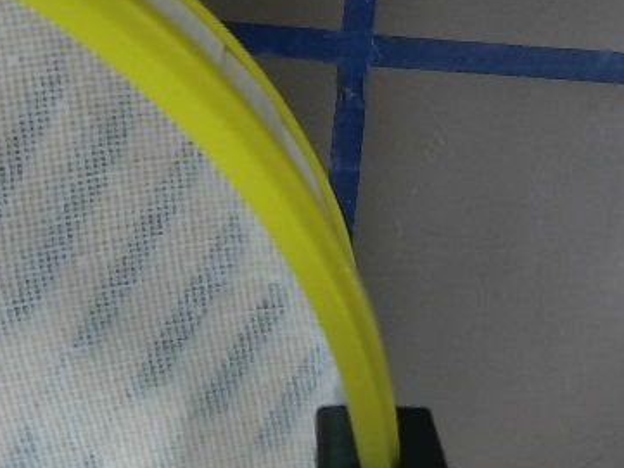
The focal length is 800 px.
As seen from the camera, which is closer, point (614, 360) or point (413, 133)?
point (413, 133)

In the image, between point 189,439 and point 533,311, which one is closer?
point 189,439

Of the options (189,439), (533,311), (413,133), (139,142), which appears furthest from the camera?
(533,311)

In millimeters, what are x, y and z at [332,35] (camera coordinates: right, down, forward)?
(6, -62, 246)

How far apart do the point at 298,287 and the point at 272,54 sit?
0.370 feet

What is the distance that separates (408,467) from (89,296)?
0.071 m

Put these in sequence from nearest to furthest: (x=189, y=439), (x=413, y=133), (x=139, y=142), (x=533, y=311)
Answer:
(x=139, y=142) → (x=189, y=439) → (x=413, y=133) → (x=533, y=311)

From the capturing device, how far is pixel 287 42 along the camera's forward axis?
246 mm

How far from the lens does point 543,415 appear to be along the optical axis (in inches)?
11.71

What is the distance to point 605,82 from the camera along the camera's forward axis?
255 millimetres

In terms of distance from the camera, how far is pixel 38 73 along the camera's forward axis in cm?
14.5

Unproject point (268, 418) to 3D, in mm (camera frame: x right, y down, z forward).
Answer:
(-9, 38, 171)

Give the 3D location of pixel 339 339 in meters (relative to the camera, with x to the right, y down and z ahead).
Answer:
(0.005, 0.017, 0.134)

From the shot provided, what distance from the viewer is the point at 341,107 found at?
25.5cm

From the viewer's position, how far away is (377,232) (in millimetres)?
270

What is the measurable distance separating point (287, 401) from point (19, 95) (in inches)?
3.14

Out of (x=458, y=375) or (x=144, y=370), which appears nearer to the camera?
(x=144, y=370)

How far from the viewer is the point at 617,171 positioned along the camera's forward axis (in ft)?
0.874

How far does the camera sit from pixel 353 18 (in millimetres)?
245

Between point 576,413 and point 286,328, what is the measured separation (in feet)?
0.576

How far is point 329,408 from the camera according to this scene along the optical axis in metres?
0.161

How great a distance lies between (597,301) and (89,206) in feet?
0.632

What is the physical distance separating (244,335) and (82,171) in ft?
0.150
